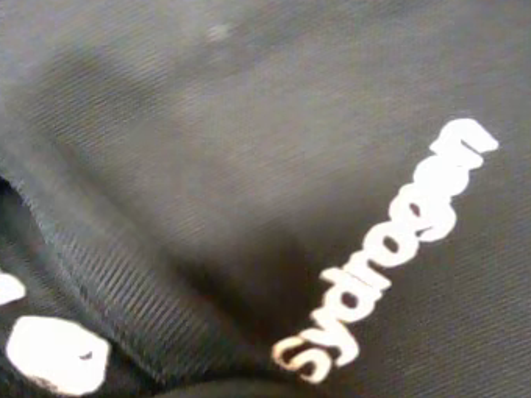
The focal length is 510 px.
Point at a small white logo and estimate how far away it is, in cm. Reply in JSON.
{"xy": [422, 214], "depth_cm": 10.4}
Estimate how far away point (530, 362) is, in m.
0.10
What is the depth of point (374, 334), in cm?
10.2
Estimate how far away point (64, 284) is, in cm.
10.7
